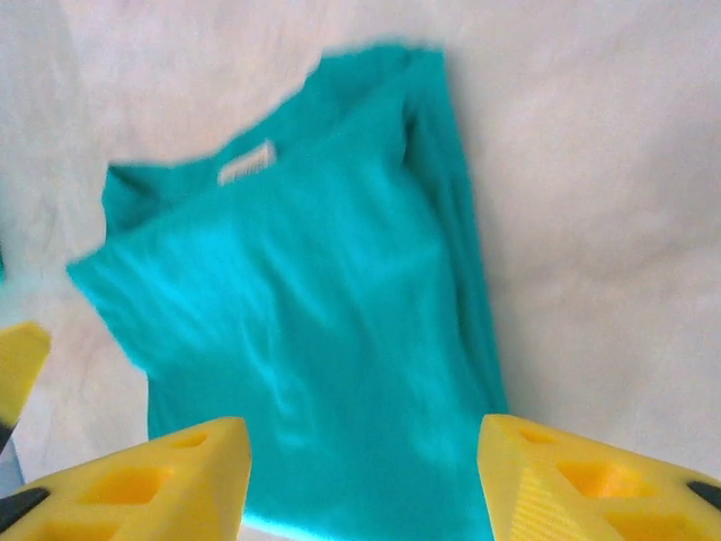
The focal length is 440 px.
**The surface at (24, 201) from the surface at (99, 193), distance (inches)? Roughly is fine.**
Best guess: 6 in.

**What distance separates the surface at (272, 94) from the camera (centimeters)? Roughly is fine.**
20 cm or so.

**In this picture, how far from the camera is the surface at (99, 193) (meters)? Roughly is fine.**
Somewhere near 0.31 m.

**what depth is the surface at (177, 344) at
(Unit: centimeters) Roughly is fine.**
About 24 cm from the camera.

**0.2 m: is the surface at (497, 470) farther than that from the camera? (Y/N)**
N

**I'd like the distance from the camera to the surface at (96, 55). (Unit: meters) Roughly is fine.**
0.28 m.

